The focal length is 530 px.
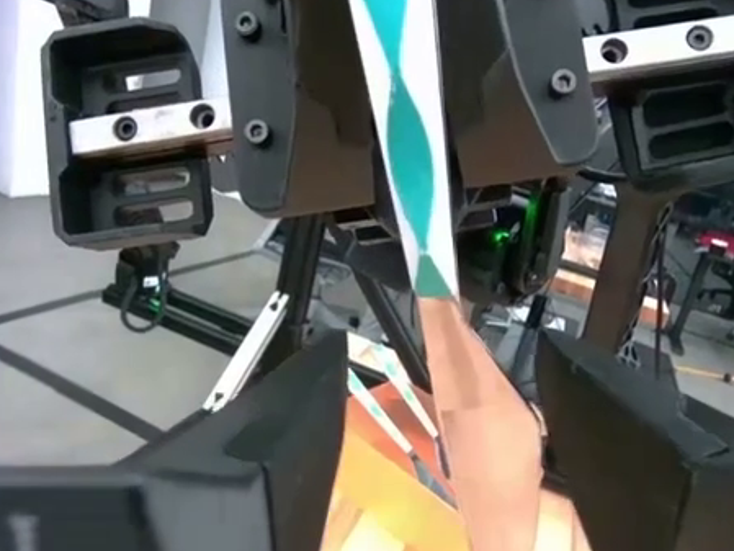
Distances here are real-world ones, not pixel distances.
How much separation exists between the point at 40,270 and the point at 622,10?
3297 millimetres

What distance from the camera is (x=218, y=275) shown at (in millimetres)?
3279

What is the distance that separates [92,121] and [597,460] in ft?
0.45

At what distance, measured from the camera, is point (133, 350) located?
2.38m

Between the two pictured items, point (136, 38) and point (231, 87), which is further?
point (136, 38)

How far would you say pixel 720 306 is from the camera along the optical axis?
3.72m

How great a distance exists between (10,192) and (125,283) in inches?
147.52

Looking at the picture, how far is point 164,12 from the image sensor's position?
4243 millimetres

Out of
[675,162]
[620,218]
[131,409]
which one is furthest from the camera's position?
[131,409]

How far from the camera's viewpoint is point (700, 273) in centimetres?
364.1

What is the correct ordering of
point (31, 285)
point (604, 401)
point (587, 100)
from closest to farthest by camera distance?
point (604, 401)
point (587, 100)
point (31, 285)

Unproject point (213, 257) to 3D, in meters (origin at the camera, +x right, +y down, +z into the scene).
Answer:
(-0.996, -0.120, 3.533)

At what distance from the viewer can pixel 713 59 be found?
12.1cm

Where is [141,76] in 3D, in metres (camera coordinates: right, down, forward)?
(-0.063, -0.056, 0.150)

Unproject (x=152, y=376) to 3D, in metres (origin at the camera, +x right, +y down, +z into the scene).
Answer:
(-0.869, 0.413, 2.226)

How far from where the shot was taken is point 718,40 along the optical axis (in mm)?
119

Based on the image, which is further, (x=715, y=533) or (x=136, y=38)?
(x=136, y=38)

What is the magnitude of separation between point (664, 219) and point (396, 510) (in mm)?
346

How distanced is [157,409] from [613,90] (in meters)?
2.15

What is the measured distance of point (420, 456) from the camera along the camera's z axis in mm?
513

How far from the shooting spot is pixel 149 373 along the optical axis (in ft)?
7.34

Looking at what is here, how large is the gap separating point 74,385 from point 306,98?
7.559 ft

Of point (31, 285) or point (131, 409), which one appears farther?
point (31, 285)
